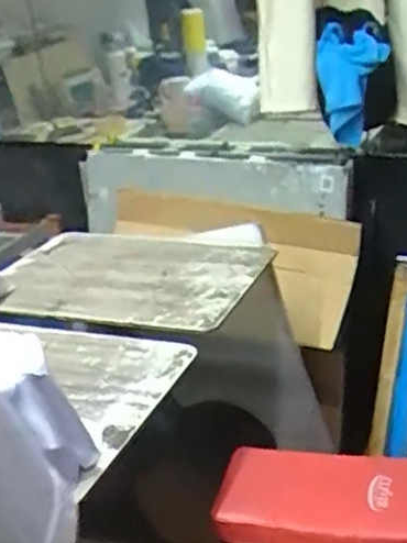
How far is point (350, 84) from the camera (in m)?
1.494
